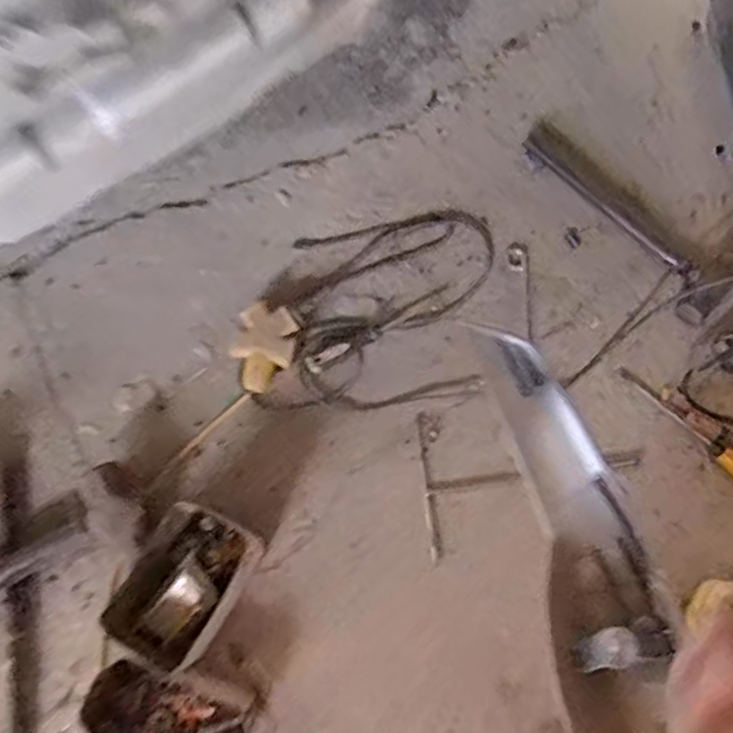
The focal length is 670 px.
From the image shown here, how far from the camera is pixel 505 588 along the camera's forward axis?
0.836 metres

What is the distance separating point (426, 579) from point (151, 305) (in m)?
0.543

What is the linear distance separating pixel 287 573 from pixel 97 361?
396 millimetres

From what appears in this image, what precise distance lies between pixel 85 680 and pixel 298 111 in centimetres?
83.8

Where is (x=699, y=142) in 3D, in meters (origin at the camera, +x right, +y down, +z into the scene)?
(0.510, -0.341, 1.015)

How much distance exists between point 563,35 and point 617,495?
0.893 meters

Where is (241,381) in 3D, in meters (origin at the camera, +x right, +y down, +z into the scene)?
(-0.169, 0.021, 0.923)

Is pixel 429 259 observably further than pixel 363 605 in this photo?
Yes

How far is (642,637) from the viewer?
345 mm

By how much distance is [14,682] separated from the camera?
0.832m

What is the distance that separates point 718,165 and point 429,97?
0.445 metres

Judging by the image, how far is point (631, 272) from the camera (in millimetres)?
949

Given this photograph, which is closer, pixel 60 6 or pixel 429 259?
pixel 60 6

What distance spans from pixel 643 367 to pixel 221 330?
592mm

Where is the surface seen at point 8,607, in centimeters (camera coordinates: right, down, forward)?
(-44.6, 30.1, 84.7)

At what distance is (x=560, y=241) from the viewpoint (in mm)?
960

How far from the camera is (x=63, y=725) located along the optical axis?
82.9cm

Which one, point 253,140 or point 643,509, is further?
point 253,140

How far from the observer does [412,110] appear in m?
1.034

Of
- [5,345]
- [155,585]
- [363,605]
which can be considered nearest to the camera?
[155,585]

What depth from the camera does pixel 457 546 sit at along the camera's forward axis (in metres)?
0.853

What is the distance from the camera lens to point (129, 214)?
1.004 m

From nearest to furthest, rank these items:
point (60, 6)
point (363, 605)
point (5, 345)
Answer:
point (60, 6), point (363, 605), point (5, 345)
